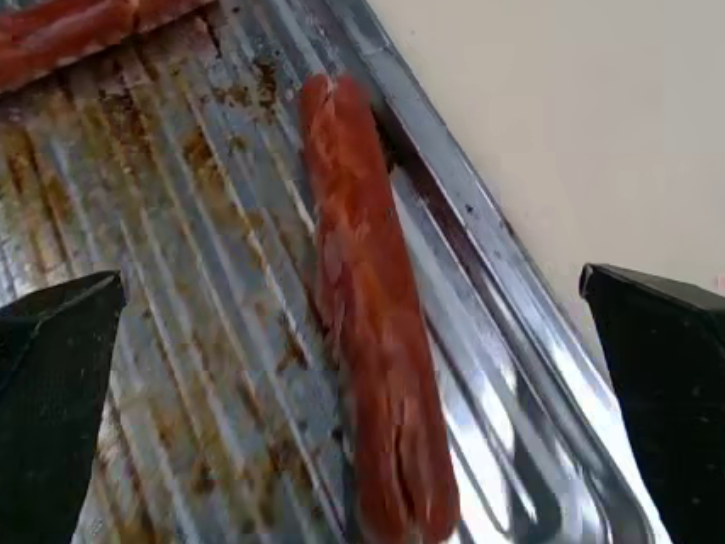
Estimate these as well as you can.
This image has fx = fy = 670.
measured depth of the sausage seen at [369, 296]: 143mm.
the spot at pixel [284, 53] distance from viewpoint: 187mm.
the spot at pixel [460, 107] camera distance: 183mm.
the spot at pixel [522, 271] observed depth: 159mm.
